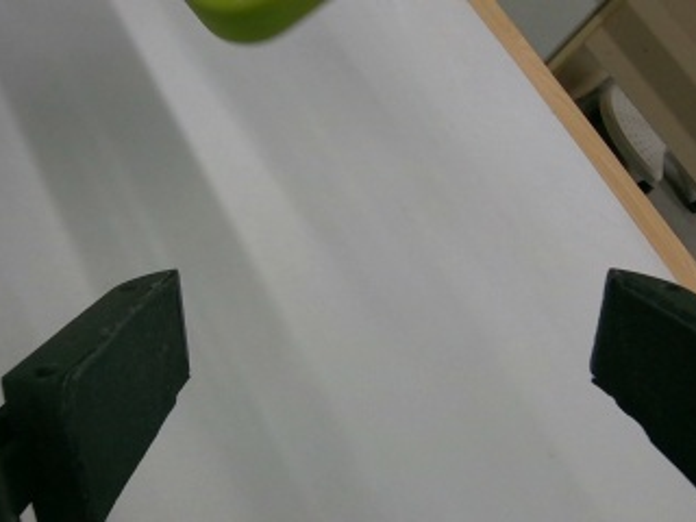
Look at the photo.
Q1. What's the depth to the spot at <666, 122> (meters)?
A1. Somewhere near 1.24 meters.

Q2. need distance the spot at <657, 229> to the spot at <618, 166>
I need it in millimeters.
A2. Around 72 millimeters, point to point.

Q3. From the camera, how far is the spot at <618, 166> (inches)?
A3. The depth is 18 inches.

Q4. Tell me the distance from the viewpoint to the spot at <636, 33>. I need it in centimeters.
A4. It's 122 centimeters away.

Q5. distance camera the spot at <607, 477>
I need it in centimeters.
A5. The depth is 25 centimeters.

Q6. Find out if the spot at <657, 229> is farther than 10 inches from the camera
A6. yes

